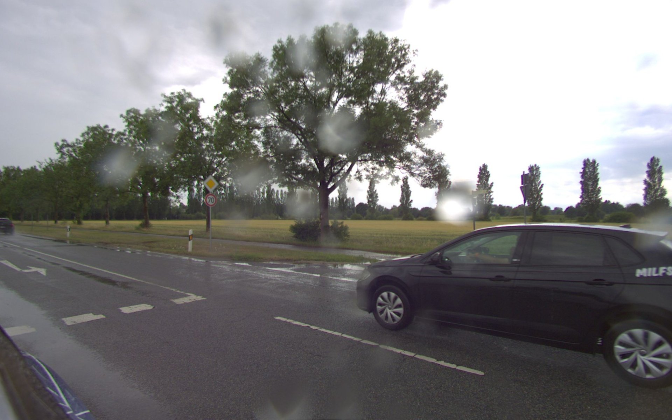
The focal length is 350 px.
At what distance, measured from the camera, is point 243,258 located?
44.3 ft

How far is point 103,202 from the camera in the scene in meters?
48.2

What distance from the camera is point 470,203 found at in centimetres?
1521

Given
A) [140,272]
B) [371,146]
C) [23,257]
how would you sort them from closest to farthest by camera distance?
1. [140,272]
2. [23,257]
3. [371,146]

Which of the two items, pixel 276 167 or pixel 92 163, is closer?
pixel 276 167

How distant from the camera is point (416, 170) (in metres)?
20.0

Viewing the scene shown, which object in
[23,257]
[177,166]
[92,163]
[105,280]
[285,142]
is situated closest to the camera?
[105,280]

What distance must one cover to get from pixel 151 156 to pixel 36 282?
80.2ft

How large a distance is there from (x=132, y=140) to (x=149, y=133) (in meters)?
11.0

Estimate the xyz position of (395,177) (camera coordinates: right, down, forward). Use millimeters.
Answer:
(4537, -2164, 24586)

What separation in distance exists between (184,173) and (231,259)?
1500 cm

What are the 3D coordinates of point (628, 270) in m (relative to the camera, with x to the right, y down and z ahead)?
(2.75, 0.55, 3.23)

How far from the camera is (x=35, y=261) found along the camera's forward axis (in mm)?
11862

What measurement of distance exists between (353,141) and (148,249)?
485 inches

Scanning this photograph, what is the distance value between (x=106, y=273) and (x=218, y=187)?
759 centimetres

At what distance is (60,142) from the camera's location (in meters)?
33.9

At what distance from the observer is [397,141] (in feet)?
50.3

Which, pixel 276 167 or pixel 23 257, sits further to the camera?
pixel 276 167

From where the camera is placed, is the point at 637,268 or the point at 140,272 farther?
the point at 140,272

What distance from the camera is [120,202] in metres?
49.2

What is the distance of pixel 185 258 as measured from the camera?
1382cm

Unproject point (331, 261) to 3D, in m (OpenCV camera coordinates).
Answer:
(0.05, 1.88, 12.84)

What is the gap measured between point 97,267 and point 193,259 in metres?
3.61
